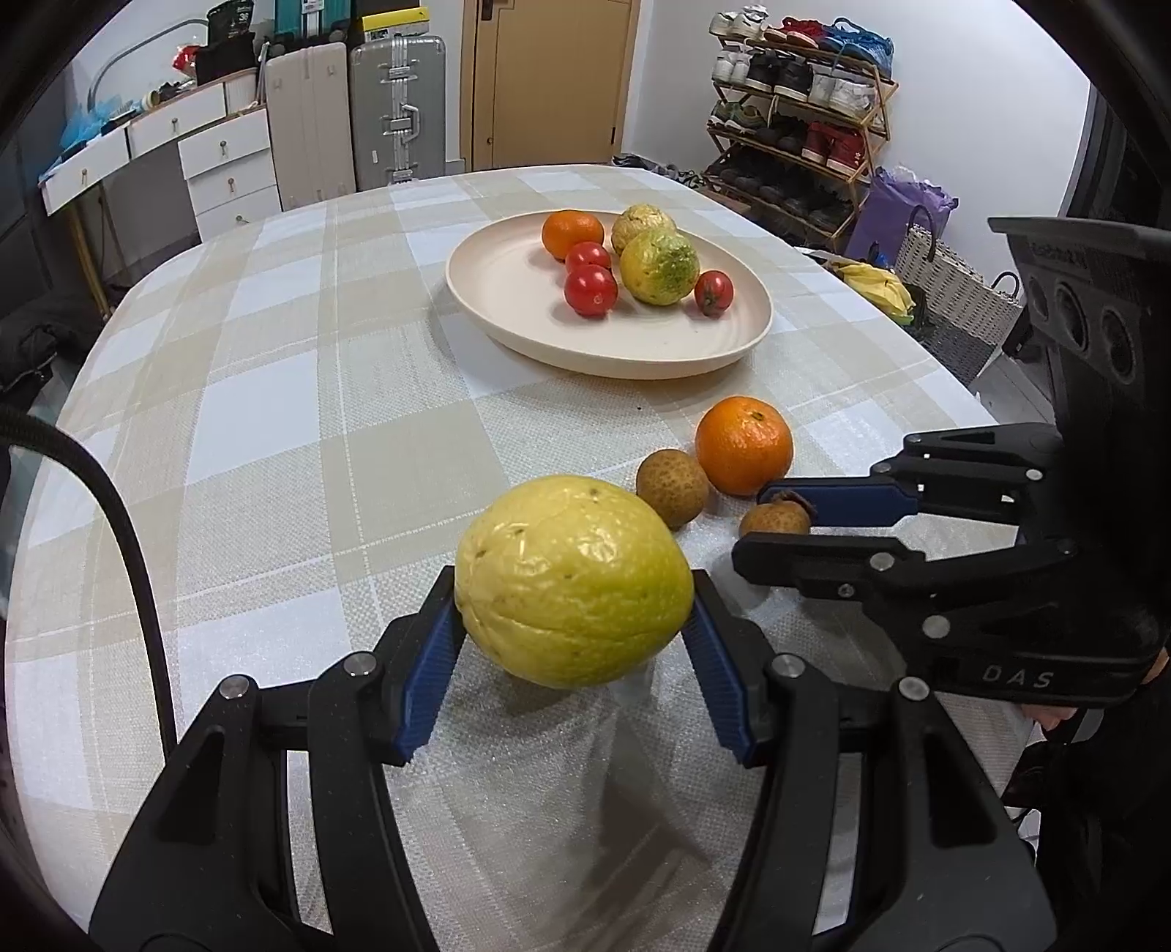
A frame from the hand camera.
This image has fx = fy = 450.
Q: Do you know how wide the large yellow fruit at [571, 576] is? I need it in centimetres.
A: 5.4cm
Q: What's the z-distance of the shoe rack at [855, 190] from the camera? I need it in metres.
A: 1.324m
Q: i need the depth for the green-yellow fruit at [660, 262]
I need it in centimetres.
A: 28.1cm
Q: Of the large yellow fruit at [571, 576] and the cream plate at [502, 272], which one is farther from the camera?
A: the cream plate
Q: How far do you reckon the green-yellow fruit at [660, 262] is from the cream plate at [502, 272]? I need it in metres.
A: 0.123m
